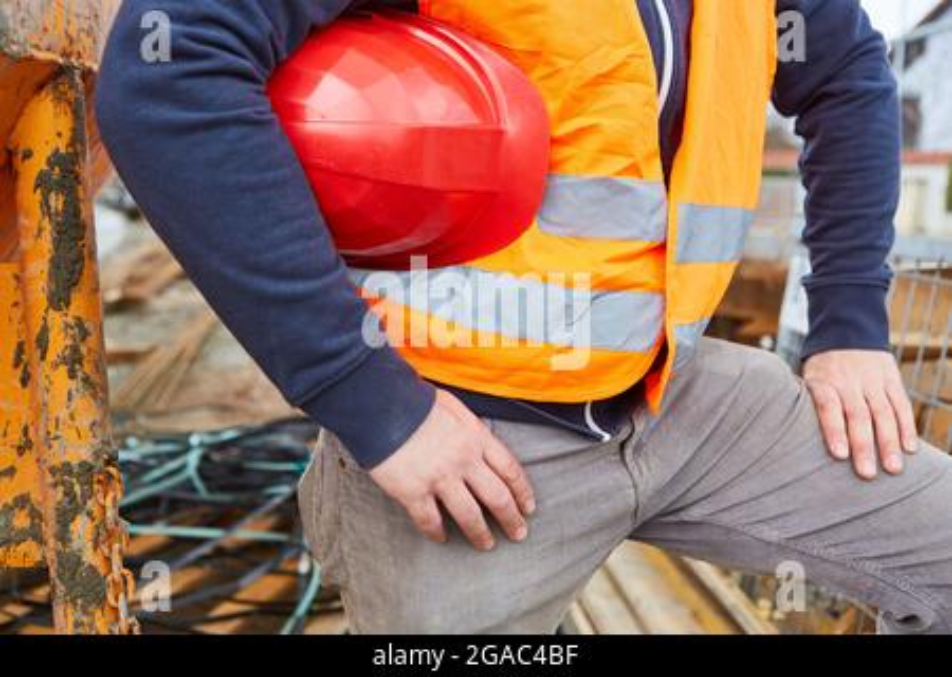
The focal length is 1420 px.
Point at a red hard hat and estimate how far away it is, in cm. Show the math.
Pixel: (413, 140)
Opposite edges: (295, 53), (527, 225)
Apparent size = sqrt((527 - 295)**2 + (225 - 53)**2) = 289 px
Physical size ~ 22.8 cm
Distance from the camera = focal length * physical size / apparent size = 1420 * 22.8 / 289 = 112.0 cm
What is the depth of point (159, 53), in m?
1.037
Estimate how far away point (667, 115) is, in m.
1.239
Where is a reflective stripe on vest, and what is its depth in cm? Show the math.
Pixel: (525, 307)
Opposite edges: (352, 278), (661, 328)
Apparent size = sqrt((661 - 352)**2 + (328 - 278)**2) = 313 px
Physical size ~ 26.3 cm
Distance from the camera = focal length * physical size / apparent size = 1420 * 26.3 / 313 = 119.3 cm
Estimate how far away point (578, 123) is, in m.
1.175
